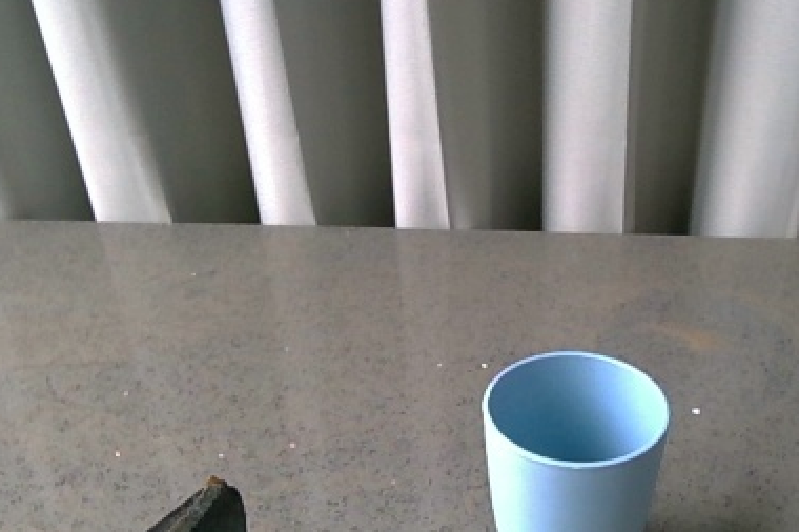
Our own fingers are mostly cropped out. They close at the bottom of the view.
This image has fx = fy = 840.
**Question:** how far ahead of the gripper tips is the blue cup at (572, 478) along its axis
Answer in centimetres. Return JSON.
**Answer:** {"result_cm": 17.3}

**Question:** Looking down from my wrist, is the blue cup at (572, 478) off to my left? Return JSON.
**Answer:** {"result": false}

